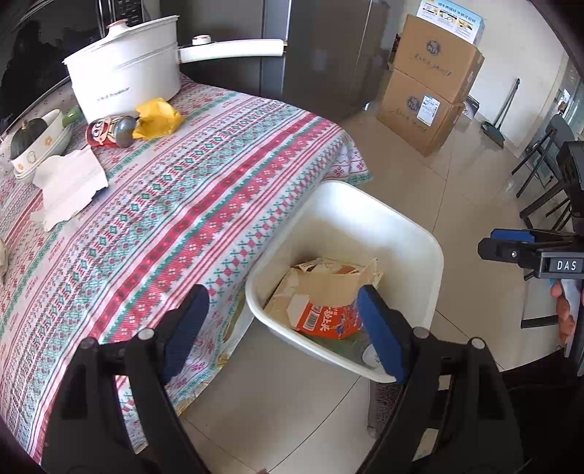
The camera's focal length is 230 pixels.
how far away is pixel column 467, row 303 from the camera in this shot Roughly 49.3 centimetres
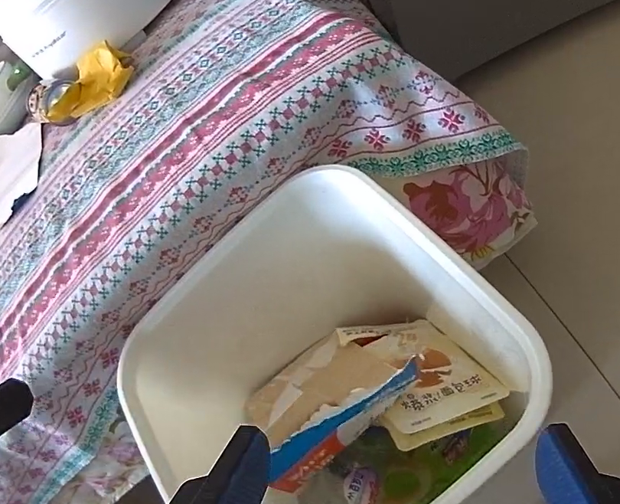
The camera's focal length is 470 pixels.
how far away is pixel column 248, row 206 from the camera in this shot Roughly 30.6 centimetres
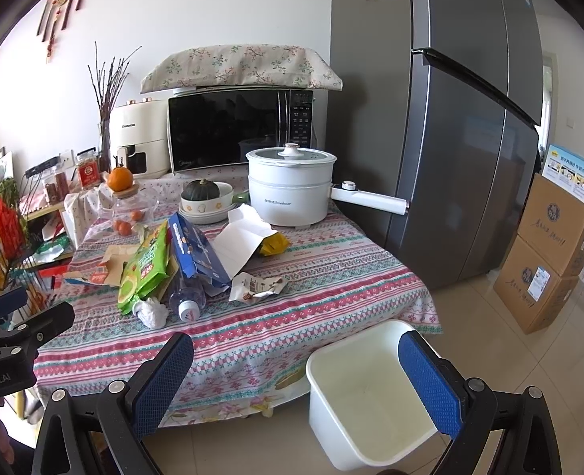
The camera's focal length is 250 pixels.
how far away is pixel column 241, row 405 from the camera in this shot Roughly 34.3 centimetres
